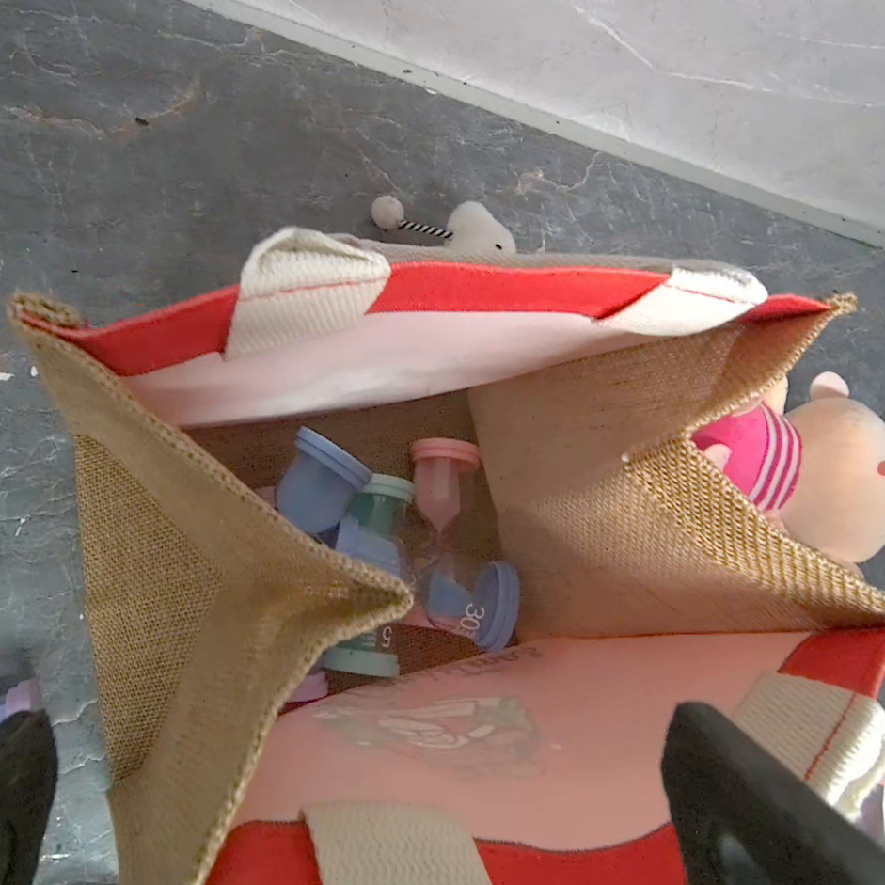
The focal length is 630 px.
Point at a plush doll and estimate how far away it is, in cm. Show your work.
Position in the image: (471, 232)
Edge pixels: (373, 221), (506, 230)
Apparent span = sqrt((506 - 373)**2 + (230 - 221)**2) = 133 px
True span ~ 9.1 cm
Depth = focal length * true span / apparent span = 630 * 9.1 / 133 = 43.1 cm
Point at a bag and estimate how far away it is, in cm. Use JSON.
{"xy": [440, 820], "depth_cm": 15.5}
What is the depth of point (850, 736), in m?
0.17
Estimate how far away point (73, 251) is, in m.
0.37
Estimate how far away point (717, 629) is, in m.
0.24
